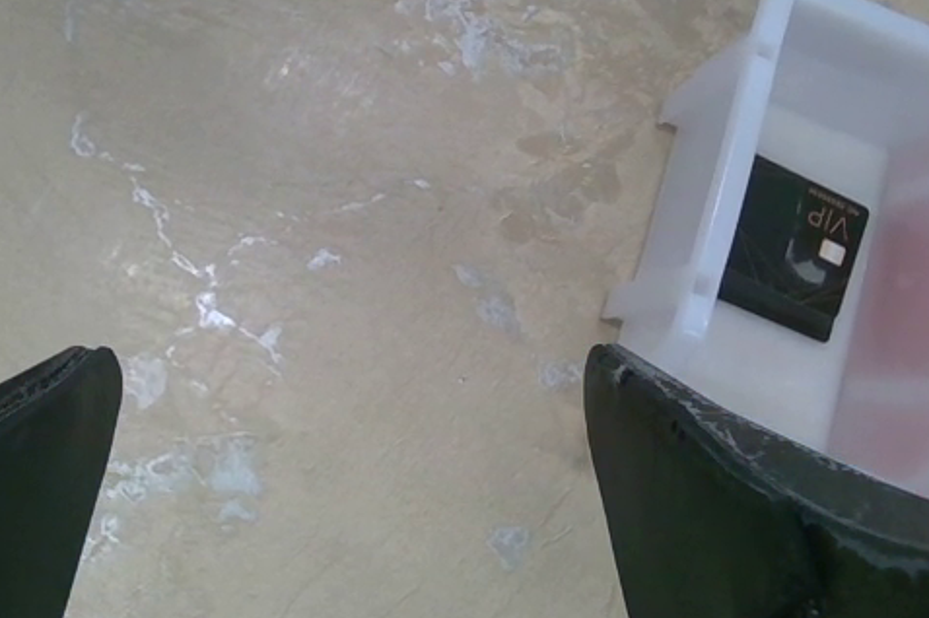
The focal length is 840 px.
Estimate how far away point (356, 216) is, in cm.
34.2
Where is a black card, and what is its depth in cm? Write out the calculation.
Location: (793, 253)
Edges: (770, 318), (813, 183)
Span in pixels = sqrt((813 - 770)**2 + (318 - 183)**2) = 142 px
Actual span ~ 6.3 cm
Distance = focal length * actual span / span in pixels = 840 * 6.3 / 142 = 37.3 cm
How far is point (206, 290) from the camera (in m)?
0.329
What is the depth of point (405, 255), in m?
0.342
